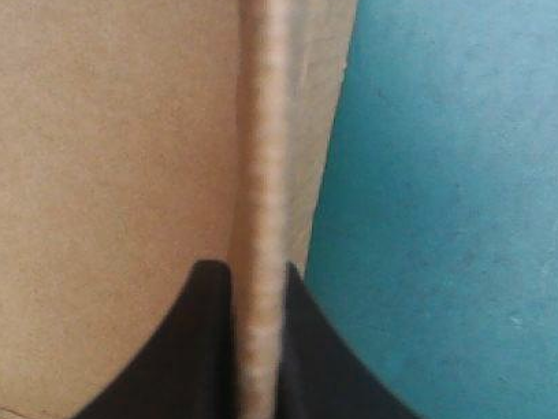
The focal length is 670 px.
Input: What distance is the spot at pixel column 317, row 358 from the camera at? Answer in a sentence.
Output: It's roughly 89 millimetres from the lens.
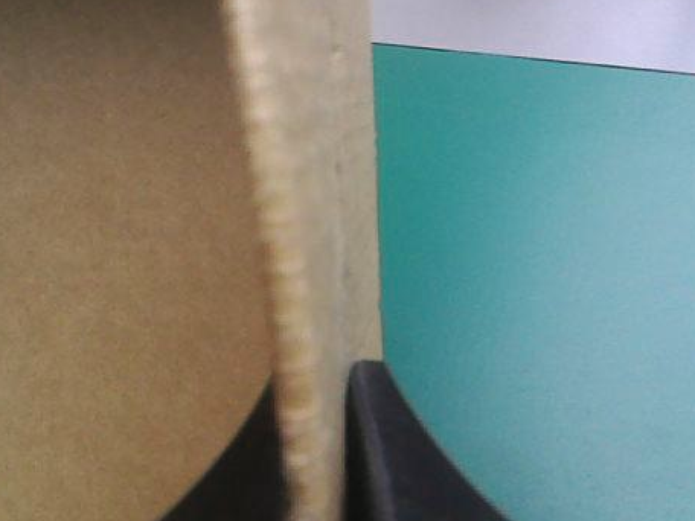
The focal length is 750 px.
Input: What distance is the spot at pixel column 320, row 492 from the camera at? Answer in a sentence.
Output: It's roughly 88 millimetres from the lens.
